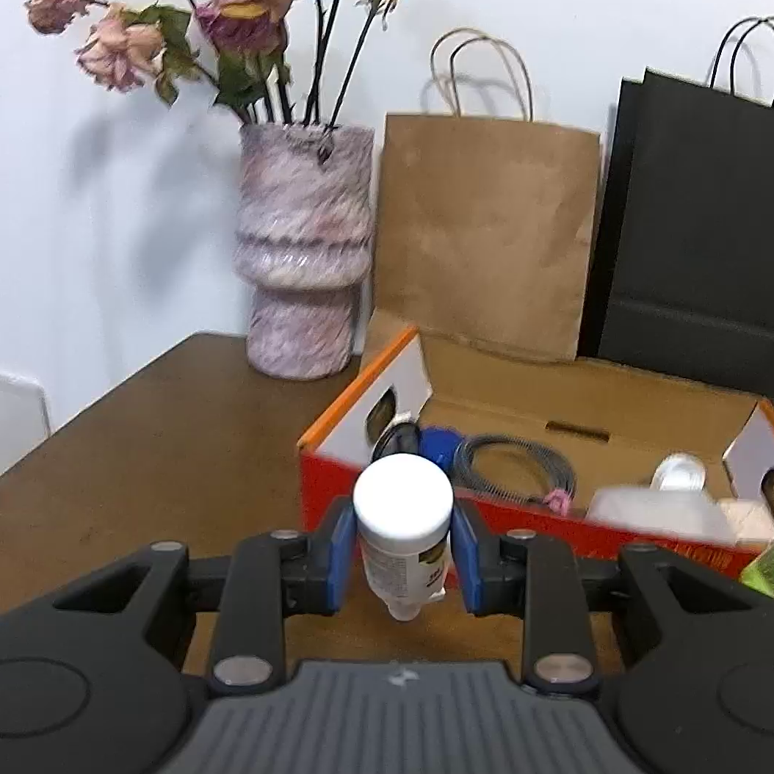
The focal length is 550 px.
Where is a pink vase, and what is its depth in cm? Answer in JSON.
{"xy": [304, 218], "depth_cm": 45.6}
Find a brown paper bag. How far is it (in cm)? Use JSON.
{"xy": [487, 205], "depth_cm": 48.5}
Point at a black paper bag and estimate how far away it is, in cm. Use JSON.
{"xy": [736, 215], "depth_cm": 39.7}
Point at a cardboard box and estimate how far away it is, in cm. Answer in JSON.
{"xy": [638, 417], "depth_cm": 46.3}
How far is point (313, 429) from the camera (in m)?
0.309
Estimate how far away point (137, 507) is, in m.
0.332
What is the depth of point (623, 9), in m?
0.434
